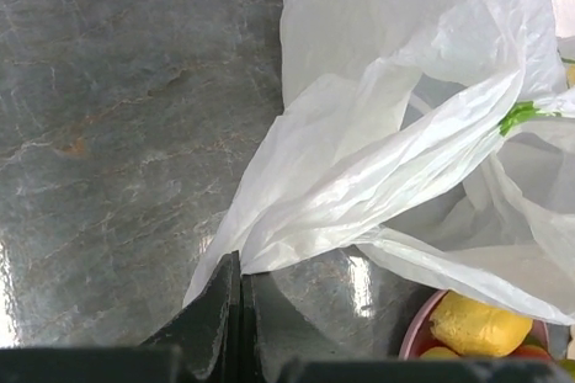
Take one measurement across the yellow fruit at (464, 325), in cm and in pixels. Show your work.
True size ≈ 7.6 cm
Opposite edges: (432, 314), (518, 344)
Size in pixels = √((518 − 432)² + (344 − 314)²) = 91 px
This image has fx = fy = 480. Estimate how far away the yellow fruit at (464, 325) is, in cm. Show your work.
Distance = focal length × true size / size in pixels = 480 × 7.6 / 91 = 40.1 cm
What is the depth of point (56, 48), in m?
0.339
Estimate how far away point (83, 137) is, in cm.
34.8
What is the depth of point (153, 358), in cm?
3.4
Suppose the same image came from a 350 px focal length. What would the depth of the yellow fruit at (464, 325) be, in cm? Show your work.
Distance = focal length × true size / size in pixels = 350 × 7.6 / 91 = 29.2 cm
